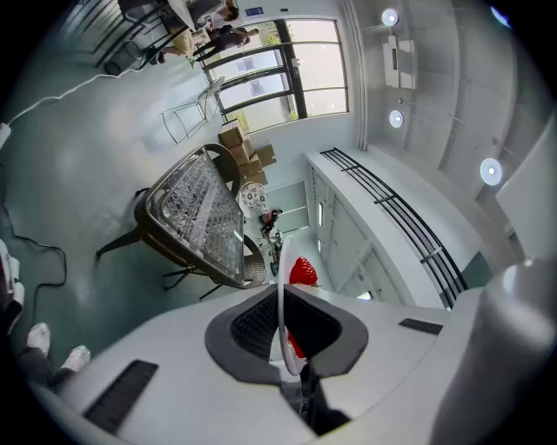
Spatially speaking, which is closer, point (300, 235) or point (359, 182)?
point (359, 182)

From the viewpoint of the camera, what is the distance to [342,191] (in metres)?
2.597

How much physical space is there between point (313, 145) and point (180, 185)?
4.630m

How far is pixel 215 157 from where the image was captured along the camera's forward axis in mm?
1048

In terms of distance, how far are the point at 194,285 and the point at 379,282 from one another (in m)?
3.227

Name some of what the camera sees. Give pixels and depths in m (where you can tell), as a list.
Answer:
- plate [280, 304]
- strawberry [302, 273]
- table [195, 217]: 0.463 m

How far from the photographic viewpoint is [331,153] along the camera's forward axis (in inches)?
160.73

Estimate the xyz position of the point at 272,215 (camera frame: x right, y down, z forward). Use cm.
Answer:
(-28.2, -20.4, 549.6)

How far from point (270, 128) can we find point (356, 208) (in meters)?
3.285

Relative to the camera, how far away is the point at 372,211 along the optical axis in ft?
6.893

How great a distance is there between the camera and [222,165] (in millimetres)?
1109

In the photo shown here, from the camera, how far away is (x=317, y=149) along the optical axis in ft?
13.604

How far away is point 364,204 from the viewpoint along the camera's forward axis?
2.247m

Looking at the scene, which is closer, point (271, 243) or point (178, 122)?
point (178, 122)

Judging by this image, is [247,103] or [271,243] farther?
[271,243]

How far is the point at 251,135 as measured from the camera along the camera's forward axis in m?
3.480

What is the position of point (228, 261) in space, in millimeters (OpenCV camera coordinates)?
(-249, 198, 603)

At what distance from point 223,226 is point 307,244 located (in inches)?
262.05
